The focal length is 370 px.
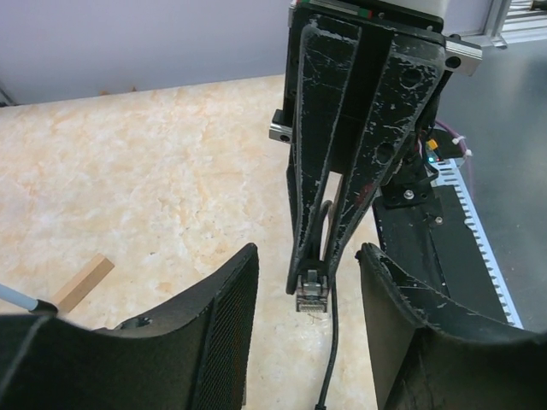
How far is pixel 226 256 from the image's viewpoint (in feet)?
1.618

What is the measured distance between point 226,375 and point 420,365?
47 millimetres

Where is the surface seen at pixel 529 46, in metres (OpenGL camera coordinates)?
(0.486, 0.302, -0.651)

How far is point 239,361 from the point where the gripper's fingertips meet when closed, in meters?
0.054

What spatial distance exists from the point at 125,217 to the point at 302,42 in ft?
1.600

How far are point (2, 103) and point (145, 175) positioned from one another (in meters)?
0.469

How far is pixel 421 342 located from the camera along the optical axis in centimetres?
6.4

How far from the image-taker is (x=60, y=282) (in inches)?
20.17

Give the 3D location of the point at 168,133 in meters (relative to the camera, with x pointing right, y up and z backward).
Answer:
(-0.180, 0.124, -0.662)

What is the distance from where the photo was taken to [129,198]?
1.913ft

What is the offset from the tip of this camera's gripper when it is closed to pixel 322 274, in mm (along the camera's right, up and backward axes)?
(9, -13, -23)

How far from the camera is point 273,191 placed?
0.545 meters

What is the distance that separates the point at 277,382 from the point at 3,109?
0.772 metres

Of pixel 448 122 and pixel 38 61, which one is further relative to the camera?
pixel 38 61

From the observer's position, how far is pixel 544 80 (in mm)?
590

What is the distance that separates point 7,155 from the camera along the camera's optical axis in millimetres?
695

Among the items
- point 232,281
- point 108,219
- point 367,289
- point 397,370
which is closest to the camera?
point 397,370

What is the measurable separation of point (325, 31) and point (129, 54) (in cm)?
74.5

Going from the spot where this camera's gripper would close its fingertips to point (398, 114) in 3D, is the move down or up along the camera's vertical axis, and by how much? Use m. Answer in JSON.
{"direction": "up", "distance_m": 0.055}

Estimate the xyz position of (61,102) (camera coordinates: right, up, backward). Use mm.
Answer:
(-421, 206, -775)

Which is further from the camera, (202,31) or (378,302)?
(202,31)

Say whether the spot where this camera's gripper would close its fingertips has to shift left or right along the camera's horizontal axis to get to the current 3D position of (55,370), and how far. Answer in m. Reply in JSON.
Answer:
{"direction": "left", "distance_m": 0.035}

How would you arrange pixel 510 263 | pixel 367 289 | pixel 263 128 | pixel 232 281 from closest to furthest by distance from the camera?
1. pixel 232 281
2. pixel 367 289
3. pixel 510 263
4. pixel 263 128

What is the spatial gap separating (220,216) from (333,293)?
209 mm

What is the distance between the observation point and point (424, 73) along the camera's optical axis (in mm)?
130

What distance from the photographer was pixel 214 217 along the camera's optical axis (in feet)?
1.754

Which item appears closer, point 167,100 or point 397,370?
point 397,370
